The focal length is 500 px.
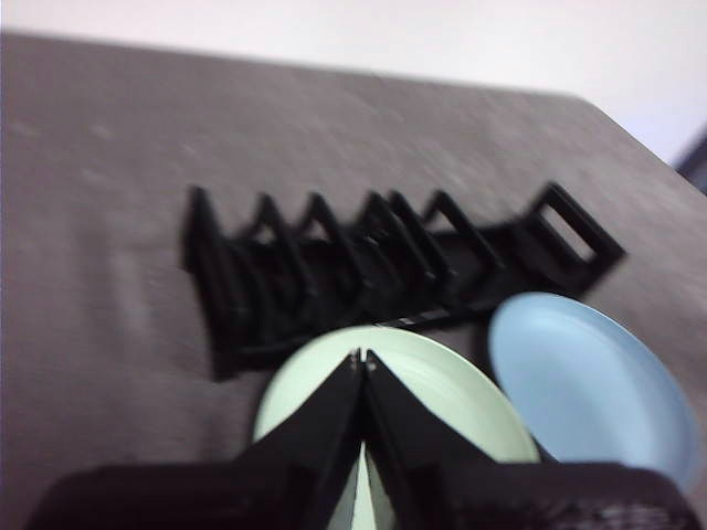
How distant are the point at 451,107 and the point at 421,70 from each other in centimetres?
9.5

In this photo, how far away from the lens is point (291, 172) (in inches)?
21.53

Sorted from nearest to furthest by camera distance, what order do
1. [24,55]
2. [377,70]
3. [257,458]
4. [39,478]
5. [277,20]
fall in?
[257,458] < [39,478] < [24,55] < [277,20] < [377,70]

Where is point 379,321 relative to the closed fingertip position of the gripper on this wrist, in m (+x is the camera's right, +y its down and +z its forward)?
(0.013, 0.017, 0.289)

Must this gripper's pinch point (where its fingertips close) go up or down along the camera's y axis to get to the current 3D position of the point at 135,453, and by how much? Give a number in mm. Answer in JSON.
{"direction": "down", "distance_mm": 82}

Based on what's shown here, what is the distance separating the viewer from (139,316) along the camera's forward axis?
36.5cm

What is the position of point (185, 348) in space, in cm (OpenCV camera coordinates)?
(-12.6, 5.9, 35.9)

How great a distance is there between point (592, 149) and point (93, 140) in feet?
2.523

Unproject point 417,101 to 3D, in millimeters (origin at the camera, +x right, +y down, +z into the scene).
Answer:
(86, -258, 786)

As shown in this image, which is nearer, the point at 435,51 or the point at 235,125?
the point at 235,125

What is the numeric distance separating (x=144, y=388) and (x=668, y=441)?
0.437 meters

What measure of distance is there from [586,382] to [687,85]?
1.106 metres

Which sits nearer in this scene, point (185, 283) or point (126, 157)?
point (185, 283)

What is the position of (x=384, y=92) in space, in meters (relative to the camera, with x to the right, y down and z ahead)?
(0.035, -0.266, 0.768)

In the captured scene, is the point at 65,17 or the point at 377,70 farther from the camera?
the point at 377,70

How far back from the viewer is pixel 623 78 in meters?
1.102

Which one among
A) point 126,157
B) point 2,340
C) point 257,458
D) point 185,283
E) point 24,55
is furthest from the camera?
point 24,55

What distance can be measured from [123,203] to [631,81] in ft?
3.648

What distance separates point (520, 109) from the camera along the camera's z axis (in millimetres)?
897

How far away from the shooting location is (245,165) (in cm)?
53.2

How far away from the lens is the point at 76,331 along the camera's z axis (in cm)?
34.1

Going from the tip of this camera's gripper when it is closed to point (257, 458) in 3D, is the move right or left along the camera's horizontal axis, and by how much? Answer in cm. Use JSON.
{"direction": "left", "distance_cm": 1.7}

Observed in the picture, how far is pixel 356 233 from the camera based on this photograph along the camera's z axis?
0.458 metres

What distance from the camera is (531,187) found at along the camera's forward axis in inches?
27.81

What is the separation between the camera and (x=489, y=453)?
372mm

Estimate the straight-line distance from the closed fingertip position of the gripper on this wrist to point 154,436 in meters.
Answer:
0.240

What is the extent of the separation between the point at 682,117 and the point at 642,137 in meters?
0.129
